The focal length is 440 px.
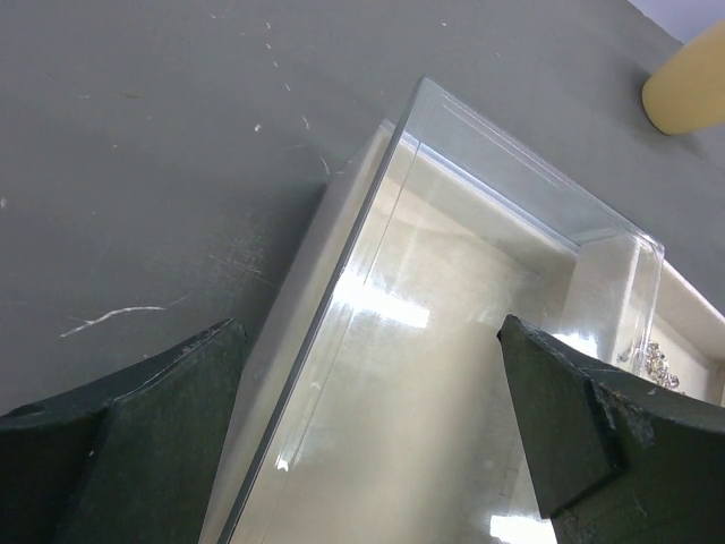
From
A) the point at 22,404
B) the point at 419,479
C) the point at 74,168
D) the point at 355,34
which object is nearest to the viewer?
the point at 22,404

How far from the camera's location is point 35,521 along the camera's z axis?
0.205 ft

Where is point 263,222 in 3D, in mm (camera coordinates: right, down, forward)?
(-55, -26, 233)

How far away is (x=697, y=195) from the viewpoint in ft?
1.37

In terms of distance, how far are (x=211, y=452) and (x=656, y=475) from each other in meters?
0.10

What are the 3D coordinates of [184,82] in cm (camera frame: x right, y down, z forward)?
(-9.7, -10.0, 23.1)

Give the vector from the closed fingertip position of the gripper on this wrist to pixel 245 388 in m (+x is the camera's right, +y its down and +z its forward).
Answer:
(-0.060, 0.036, 0.062)

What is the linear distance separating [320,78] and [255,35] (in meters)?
0.04

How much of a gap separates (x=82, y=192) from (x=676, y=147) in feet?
1.59

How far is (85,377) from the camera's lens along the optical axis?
185 millimetres

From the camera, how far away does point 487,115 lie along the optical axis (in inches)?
12.65

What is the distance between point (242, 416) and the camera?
0.675 feet

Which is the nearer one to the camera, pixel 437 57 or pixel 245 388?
pixel 245 388

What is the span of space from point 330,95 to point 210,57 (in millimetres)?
70

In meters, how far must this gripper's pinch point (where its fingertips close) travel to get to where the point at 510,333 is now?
0.04

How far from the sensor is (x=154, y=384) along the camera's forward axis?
0.09 meters

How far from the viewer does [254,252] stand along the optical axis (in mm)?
228

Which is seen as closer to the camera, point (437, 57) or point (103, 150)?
point (103, 150)

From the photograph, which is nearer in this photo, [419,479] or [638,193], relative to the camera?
[419,479]

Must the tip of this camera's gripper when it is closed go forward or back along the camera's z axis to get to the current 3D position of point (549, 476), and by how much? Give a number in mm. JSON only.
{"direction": "back", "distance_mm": 40}

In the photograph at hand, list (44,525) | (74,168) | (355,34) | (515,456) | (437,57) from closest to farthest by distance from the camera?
(44,525) → (74,168) → (515,456) → (355,34) → (437,57)

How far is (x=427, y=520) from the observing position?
0.23 meters

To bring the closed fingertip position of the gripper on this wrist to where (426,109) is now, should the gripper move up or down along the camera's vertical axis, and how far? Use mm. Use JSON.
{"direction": "up", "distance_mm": 80}

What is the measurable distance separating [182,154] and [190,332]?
90 mm

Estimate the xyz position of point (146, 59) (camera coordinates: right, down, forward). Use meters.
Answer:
(-0.114, -0.110, 0.225)

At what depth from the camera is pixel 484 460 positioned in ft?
0.83

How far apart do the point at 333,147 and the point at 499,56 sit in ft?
0.57
